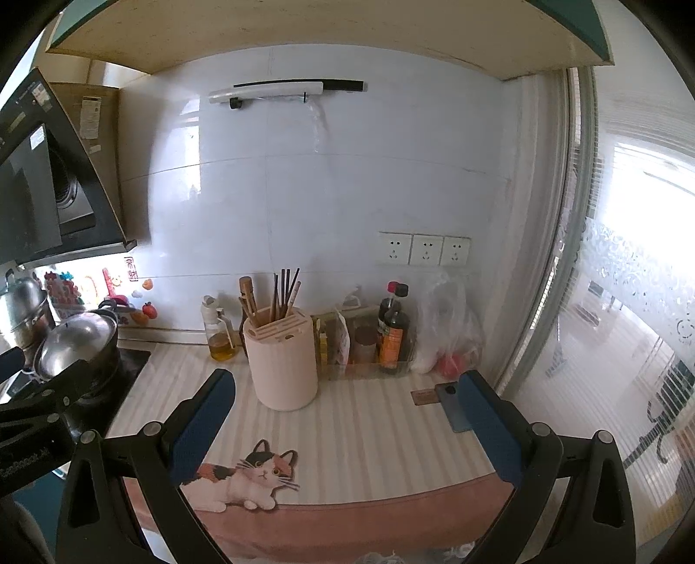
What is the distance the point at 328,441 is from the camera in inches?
19.96

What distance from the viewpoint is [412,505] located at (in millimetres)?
376

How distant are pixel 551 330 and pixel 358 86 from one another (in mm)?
746

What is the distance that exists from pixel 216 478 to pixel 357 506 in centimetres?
27.8

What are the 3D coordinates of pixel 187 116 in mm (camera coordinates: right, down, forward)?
(-378, -427, 445)

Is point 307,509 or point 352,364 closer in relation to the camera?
point 307,509

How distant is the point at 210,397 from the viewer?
87 millimetres

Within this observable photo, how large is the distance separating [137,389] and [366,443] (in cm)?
62.7

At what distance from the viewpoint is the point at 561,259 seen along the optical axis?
46.7 cm

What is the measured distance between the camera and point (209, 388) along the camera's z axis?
90 millimetres

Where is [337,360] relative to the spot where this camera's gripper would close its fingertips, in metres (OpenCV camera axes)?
(-0.026, 0.131, 0.552)

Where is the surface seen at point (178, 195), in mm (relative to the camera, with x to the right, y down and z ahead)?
(-421, -251, 542)

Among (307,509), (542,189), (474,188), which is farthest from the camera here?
(474,188)

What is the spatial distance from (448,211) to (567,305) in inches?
15.30

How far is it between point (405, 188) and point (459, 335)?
387 mm

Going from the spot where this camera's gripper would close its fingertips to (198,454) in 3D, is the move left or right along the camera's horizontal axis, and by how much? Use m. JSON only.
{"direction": "left", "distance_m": 0.053}

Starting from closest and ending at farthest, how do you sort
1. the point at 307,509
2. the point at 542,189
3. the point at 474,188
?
the point at 307,509, the point at 542,189, the point at 474,188

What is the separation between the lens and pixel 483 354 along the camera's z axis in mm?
696

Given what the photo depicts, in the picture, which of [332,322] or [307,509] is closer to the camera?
[307,509]

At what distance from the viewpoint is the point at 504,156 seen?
0.56 metres

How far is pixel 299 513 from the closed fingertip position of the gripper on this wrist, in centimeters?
42.8

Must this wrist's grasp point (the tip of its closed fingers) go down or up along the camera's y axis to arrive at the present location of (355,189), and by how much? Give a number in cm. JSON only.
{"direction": "up", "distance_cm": 28.5}

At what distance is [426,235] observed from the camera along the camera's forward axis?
2.172ft

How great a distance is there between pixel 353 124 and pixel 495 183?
1.322 feet

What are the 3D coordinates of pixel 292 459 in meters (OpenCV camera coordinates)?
(-0.111, 0.329, 0.462)

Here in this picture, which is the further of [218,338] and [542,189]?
[218,338]

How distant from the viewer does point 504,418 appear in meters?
0.07
